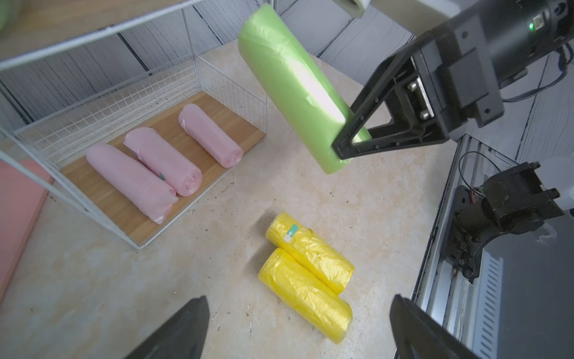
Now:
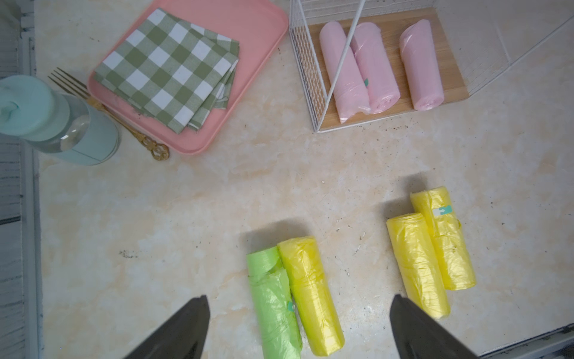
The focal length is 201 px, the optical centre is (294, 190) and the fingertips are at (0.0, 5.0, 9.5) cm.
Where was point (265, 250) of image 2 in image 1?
out of view
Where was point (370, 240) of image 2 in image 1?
[258, 307]
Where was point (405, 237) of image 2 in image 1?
[276, 282]
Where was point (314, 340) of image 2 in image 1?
out of view
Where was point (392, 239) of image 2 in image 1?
[272, 290]
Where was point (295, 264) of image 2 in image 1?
out of view
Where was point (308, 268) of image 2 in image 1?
out of view
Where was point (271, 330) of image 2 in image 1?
out of view
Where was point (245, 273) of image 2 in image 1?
out of view
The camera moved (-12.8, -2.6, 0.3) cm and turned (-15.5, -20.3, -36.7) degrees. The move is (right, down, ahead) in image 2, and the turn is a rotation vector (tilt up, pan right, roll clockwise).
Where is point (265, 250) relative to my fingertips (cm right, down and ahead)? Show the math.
In image 1: out of view, so can't triangulate
Depth ≈ 26.7 cm
Right of the camera ≈ -3.8 cm
Down from the camera ≈ 7.5 cm
Offset = (right, down, depth) − fingertips = (-3.8, 7.5, 26.7) − (0.0, 5.0, 9.5) = (-3.8, 2.5, 17.2) cm
Would the fingertips close on that exact spot? no
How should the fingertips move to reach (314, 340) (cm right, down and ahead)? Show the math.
In image 1: out of view, so can't triangulate
Depth ≈ 25.5 cm
Right of the camera ≈ 2.5 cm
Down from the camera ≈ 17.8 cm
Offset = (right, down, depth) − fingertips = (2.5, 17.8, 25.5) − (0.0, 5.0, 9.5) = (2.5, 12.8, 16.0) cm
Would the fingertips close on that exact spot? no
